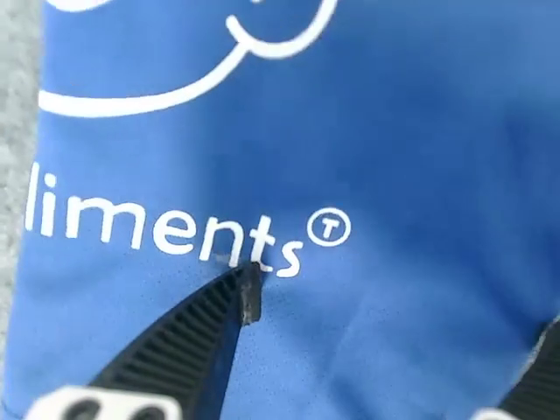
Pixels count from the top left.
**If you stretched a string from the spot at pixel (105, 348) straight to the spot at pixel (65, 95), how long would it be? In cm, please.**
9.2 centimetres.

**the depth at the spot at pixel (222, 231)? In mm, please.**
130 millimetres.

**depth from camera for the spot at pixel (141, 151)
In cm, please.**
12.1 centimetres.

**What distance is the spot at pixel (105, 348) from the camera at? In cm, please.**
15.0 centimetres.

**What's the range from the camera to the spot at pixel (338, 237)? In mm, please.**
128 millimetres.

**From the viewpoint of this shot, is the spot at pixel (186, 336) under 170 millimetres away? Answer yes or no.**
Yes.

